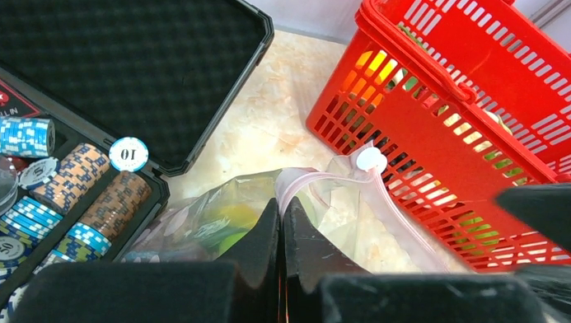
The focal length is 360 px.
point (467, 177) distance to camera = 45.4 centimeters.
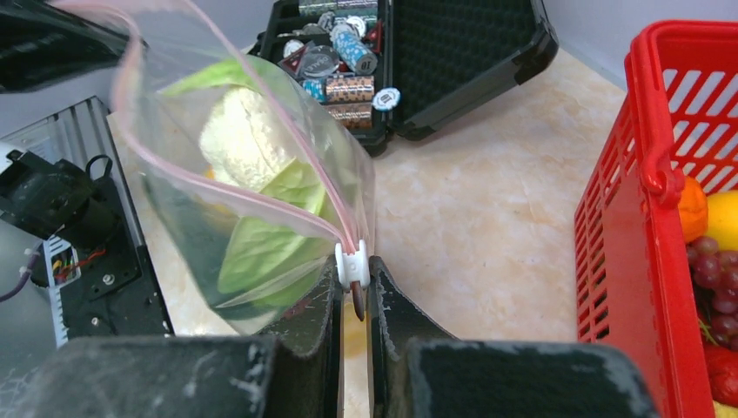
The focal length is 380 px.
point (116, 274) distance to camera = 49.3 centimeters.
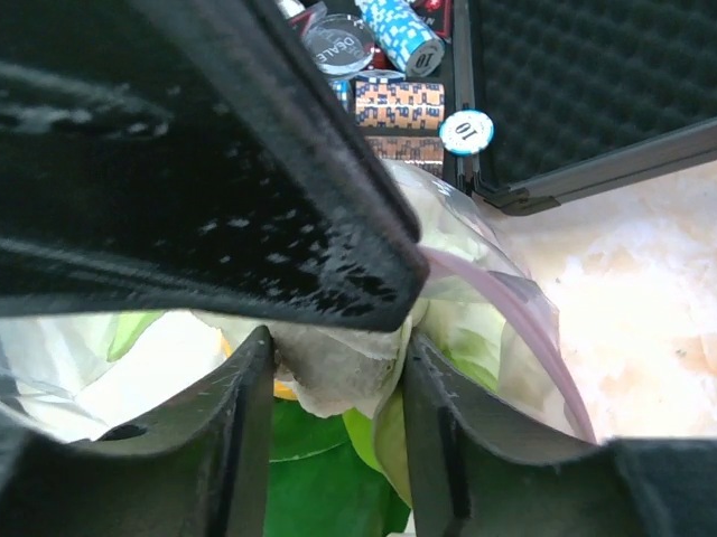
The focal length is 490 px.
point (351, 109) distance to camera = 37.1 centimeters.
